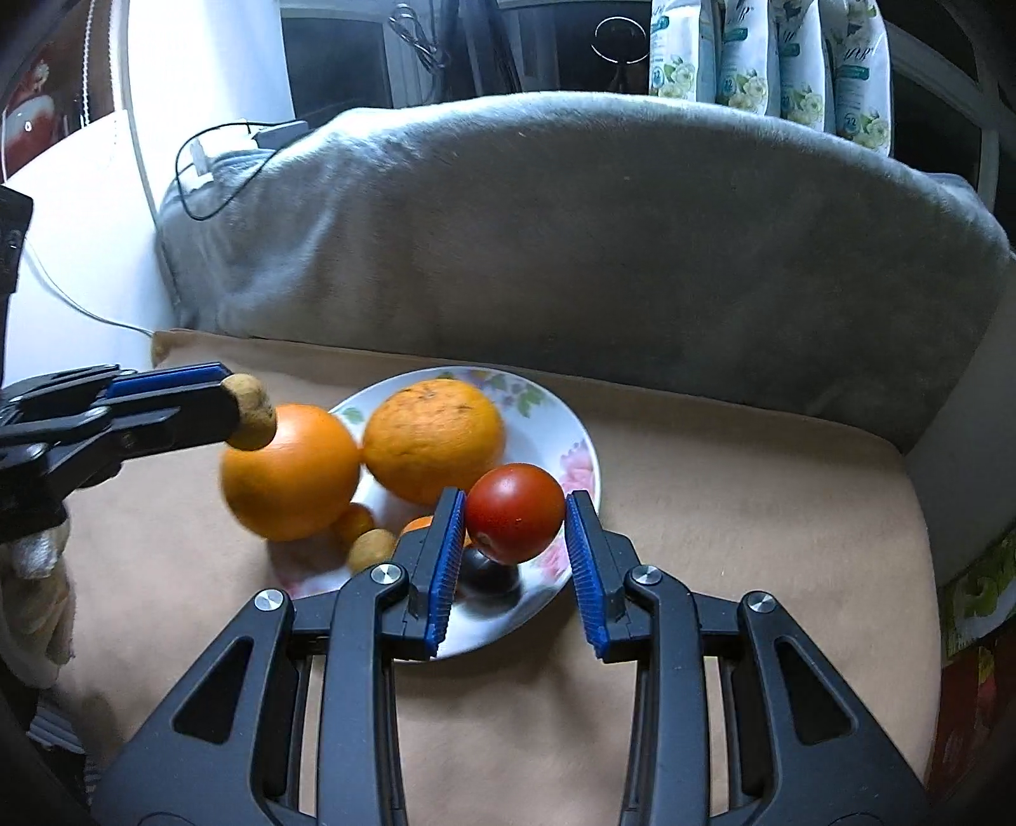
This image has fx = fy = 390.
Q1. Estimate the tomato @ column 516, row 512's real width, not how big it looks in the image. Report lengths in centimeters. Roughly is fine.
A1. 3 centimeters

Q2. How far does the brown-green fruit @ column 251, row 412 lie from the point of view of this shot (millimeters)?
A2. 106 millimeters

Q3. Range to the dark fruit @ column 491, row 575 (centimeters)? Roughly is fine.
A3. 14 centimeters

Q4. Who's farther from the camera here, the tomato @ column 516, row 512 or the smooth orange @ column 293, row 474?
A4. The smooth orange

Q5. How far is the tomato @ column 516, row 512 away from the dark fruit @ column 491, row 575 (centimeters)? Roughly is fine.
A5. 5 centimeters

